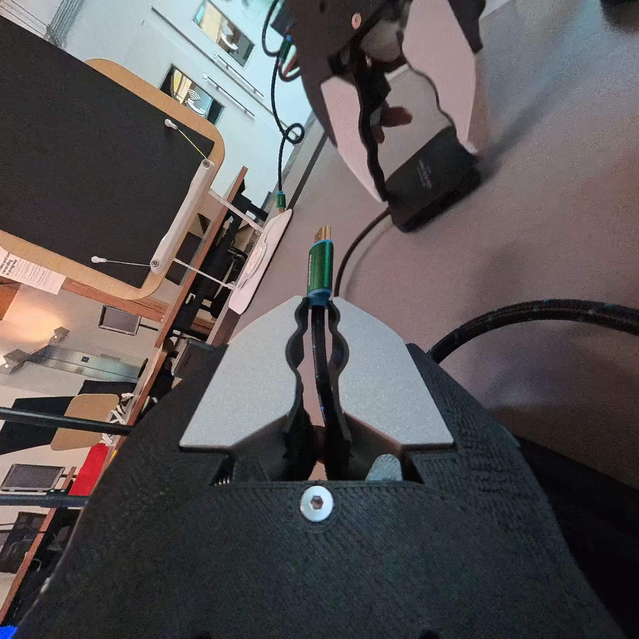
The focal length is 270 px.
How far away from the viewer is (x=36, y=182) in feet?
1.34

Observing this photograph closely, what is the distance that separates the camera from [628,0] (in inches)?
5.62

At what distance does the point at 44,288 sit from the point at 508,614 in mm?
2977

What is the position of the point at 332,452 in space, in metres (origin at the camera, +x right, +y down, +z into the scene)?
(0.005, 0.050, 0.102)

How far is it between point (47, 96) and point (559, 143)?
0.65 m

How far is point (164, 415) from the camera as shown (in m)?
0.07

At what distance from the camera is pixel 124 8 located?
339.4 cm

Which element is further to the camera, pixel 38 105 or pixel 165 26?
pixel 165 26

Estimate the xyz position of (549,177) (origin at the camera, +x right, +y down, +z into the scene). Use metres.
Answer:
(0.120, -0.074, 0.140)

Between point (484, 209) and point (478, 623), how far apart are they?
186 mm

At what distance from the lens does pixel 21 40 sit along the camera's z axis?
0.40m

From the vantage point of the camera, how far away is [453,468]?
0.06 m

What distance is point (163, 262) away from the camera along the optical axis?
1.475 ft

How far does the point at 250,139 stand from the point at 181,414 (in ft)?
17.45

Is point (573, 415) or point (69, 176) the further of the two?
point (69, 176)

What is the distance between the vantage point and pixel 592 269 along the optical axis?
110 mm

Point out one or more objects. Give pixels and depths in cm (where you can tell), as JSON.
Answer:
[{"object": "switch", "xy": [432, 179], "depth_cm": 18.9}, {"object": "green plug", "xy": [319, 266], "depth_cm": 12.6}, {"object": "black braided hdmi cable", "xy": [319, 363]}, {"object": "grey tabletop", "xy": [526, 266], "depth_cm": 13.1}]

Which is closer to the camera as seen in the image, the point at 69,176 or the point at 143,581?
the point at 143,581
